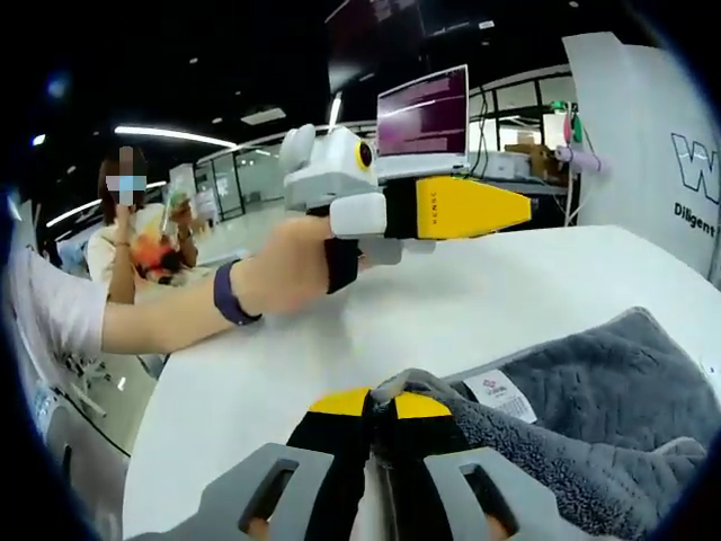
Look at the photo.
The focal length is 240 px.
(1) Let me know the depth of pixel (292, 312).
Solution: Depth: 25.0cm.
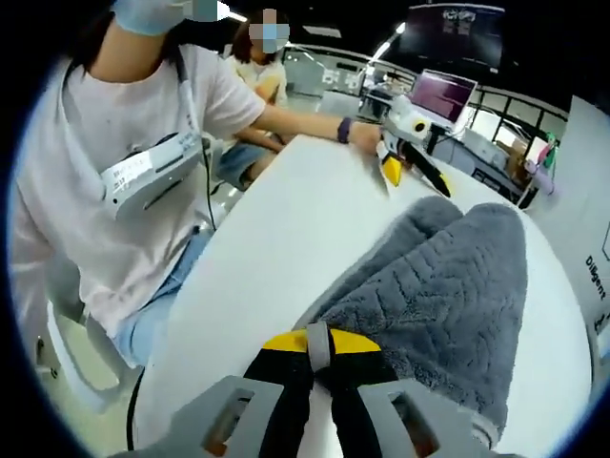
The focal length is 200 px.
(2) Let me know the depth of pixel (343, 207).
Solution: Depth: 23.6cm.
